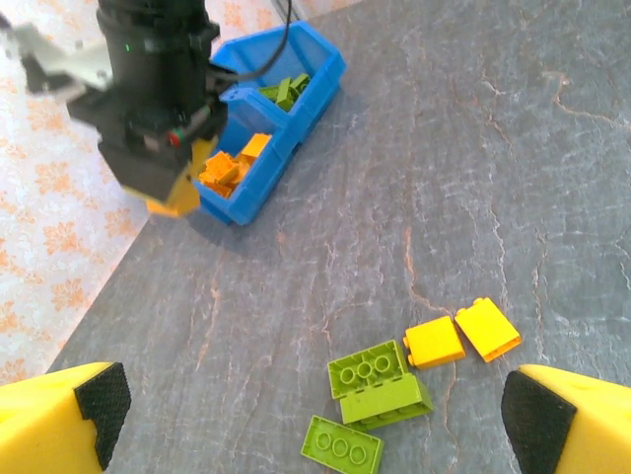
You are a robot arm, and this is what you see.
What depth would a depth sensor at the camera report for the spot at pixel [134, 60] (millimeters)? No need to be exact. Spell it out. two hundred nineteen millimetres
What depth would a depth sensor at the camera report for the spot at pixel [407, 406] (millimeters)? No need to be exact. Spell it out. two hundred eighty-one millimetres
What depth would a depth sensor at the camera report for the spot at pixel [612, 340] (millimeters)? No need to be exact. Spell it out. two hundred sixty-five millimetres
What depth would a depth sensor at the camera report for the spot at pixel [220, 331] (millimeters)? No need to be exact. Spell it out. four hundred sixty-one millimetres
What depth would a depth sensor at the camera report for the spot at pixel [214, 459] (millimeters)? No need to be exact. Spell it out. three hundred seventy millimetres
What depth would a depth sensor at the camera report for the spot at pixel [316, 324] (millimeters)? No need to be exact. Spell it out. three hundred ninety-six millimetres
